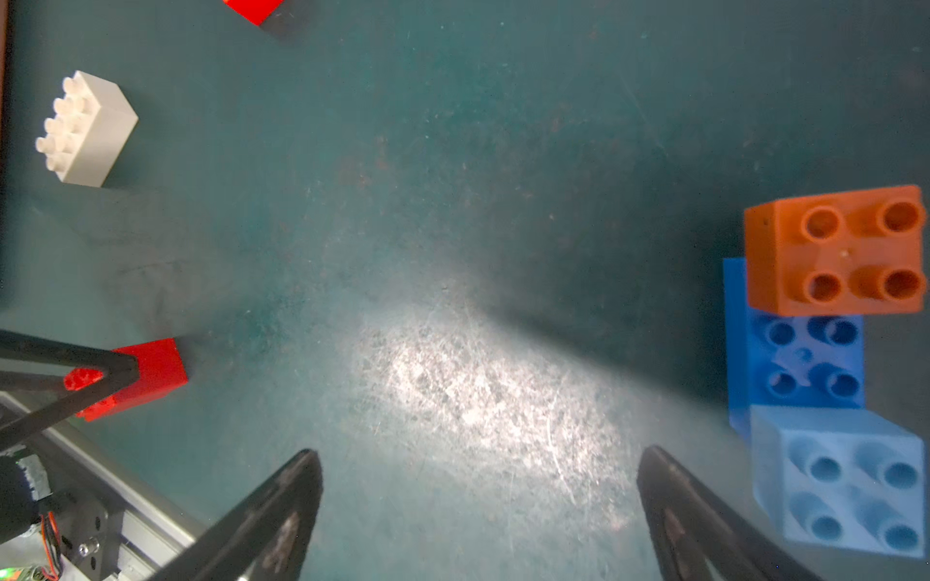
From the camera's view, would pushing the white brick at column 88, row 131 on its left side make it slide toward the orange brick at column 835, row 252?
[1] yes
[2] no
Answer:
[1]
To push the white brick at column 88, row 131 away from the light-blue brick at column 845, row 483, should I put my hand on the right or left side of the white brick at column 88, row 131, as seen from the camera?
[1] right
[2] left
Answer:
[1]
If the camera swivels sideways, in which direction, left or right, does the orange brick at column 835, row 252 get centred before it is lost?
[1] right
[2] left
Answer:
[1]
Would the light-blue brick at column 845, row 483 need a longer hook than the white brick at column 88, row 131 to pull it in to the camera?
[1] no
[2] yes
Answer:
[1]
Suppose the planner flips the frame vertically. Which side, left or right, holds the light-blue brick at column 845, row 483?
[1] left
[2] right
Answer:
[2]
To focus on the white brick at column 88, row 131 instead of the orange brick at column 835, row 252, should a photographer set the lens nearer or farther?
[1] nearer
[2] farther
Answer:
[2]
